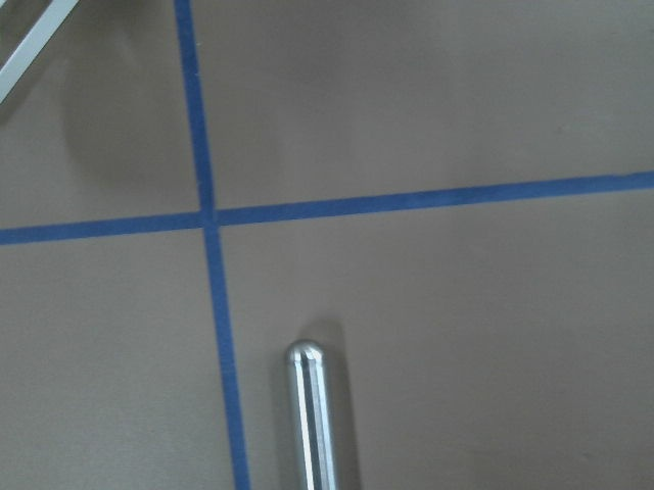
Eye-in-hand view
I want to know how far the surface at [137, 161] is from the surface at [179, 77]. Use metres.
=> I'd say 0.055m.
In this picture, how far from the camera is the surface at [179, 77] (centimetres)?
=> Roughly 27.5cm from the viewpoint.
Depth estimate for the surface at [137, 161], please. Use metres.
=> I'd say 0.281m.
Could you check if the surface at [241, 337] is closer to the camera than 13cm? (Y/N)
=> N
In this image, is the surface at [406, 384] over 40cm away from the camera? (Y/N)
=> N
